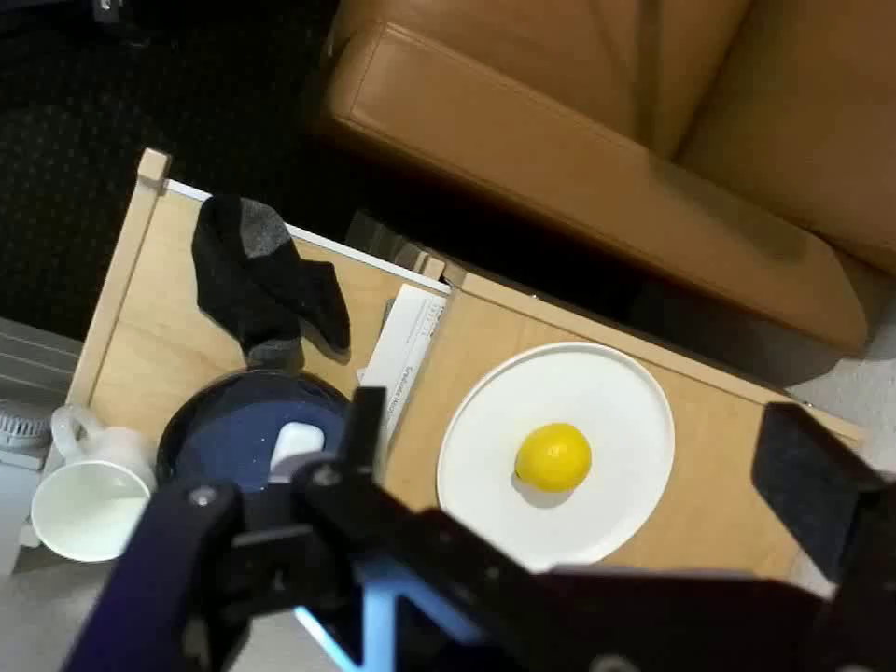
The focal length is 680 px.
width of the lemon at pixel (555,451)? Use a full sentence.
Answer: The real width of the lemon at pixel (555,451) is roughly 73 mm.
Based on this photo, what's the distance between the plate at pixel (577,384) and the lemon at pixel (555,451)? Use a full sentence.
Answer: The segment joining the plate at pixel (577,384) and the lemon at pixel (555,451) has a length of 83 mm.
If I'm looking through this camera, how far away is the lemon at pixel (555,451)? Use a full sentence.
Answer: The distance from the camera to the lemon at pixel (555,451) is 662 mm.
